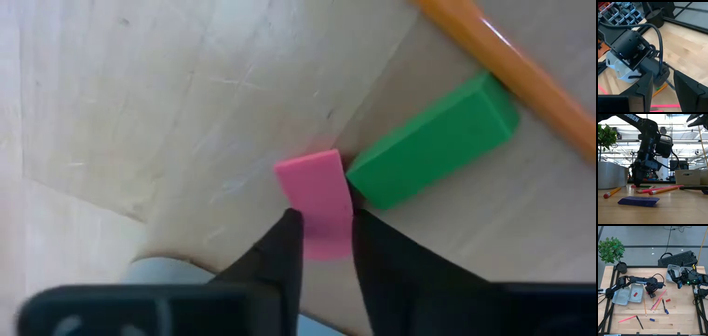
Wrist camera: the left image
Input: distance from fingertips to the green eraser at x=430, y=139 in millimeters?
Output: 46
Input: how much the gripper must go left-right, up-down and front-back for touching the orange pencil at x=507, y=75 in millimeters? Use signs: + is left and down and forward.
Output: [-42, -52, -18]
